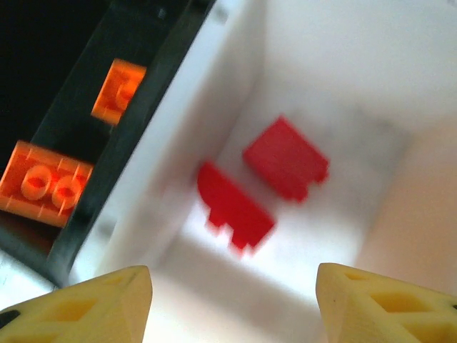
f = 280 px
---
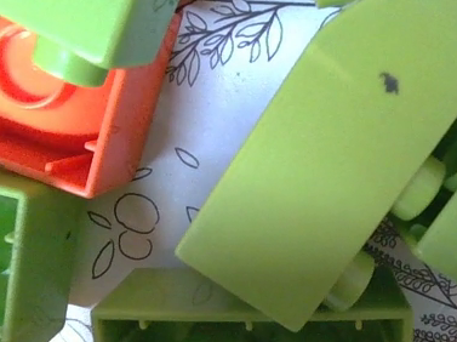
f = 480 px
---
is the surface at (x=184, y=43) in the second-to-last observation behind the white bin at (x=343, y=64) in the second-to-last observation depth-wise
No
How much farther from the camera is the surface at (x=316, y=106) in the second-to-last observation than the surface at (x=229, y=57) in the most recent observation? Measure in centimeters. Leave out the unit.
8.5
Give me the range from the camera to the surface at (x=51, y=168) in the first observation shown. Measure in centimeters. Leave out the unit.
15.3
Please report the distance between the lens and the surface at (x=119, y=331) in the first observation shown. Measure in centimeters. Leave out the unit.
7.0
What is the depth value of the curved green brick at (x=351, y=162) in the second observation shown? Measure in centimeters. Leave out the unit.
5.5
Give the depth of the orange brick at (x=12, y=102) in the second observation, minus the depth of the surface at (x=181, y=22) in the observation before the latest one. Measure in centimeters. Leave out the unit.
-2.7
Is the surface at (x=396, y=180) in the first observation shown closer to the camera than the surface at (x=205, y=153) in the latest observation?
No
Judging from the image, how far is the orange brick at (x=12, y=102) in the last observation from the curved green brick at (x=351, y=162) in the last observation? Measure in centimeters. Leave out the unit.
5.3
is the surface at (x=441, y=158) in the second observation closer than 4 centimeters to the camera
No
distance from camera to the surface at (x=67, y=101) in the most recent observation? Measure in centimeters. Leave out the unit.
7.9
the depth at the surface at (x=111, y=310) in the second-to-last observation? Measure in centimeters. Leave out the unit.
6.5
